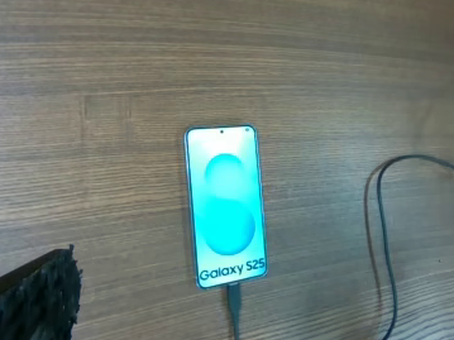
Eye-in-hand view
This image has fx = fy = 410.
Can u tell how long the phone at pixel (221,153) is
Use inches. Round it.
6 in

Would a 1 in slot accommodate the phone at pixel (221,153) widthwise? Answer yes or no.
No

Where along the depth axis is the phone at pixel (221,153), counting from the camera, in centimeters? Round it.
39 cm

